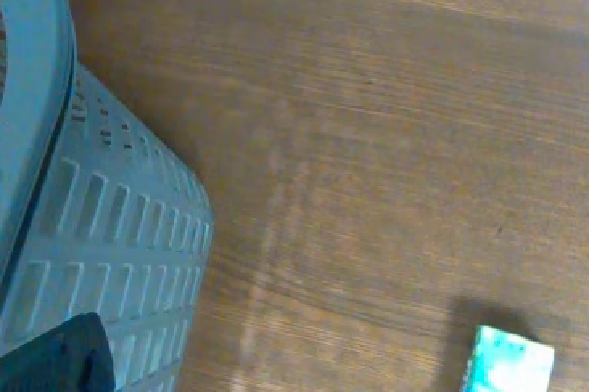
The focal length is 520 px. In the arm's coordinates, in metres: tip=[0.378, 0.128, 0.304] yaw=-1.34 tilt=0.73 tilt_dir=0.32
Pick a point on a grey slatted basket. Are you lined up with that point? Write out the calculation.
Grey slatted basket: at (34, 211)
Where the gripper would land if lowered straight down: (403, 311)
Error right in the picture ≈ -0.102 m
Error up in the picture ≈ 0.031 m
Picture right, in the arm's axes = (cos(yaw), sin(yaw)) = (cos(-1.34), sin(-1.34)) = (0.229, -0.973)
Picture up, in the arm's axes = (-sin(yaw), cos(yaw)) = (0.973, 0.229)
Move = error right * picture right + error up * picture up = -0.102 * (0.229, -0.973) + 0.031 * (0.973, 0.229) = (0.007, 0.106) m
Goal = tip + move = (0.378, 0.128) + (0.007, 0.106) = (0.385, 0.234) m
Length of the move = sqrt(0.007^2 + 0.106^2) = 0.106 m
Lined up (within 0.02 m)? 0.106 >= 0.02, so no
